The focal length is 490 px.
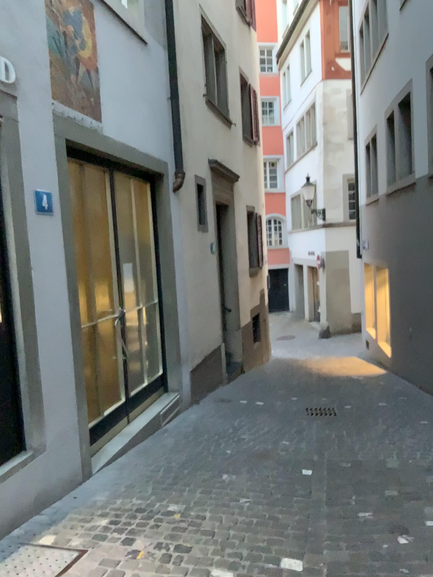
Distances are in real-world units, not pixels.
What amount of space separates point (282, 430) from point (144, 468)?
63.8 inches

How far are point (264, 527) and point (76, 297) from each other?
2.18 metres

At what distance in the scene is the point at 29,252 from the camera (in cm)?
305

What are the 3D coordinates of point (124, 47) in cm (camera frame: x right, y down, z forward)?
(-87, -222, 459)

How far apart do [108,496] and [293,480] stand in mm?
1351

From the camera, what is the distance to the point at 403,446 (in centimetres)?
429

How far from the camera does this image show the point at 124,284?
4758 mm

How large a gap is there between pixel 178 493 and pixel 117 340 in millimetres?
1700

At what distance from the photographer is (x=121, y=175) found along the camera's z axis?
15.7 feet

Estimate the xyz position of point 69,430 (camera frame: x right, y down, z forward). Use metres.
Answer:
(-1.04, 1.06, 3.46)

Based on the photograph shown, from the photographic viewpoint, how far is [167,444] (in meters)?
4.45

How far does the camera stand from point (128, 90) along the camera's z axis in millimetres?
4648

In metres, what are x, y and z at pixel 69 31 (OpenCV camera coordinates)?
(-1.11, -1.91, 3.70)

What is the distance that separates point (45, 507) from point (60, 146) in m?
2.48

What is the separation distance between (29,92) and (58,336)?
1.63 metres

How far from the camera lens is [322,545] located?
269cm

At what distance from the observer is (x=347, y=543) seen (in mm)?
2703

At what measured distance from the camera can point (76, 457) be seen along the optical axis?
139 inches

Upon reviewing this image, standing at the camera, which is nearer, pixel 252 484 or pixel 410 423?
pixel 252 484
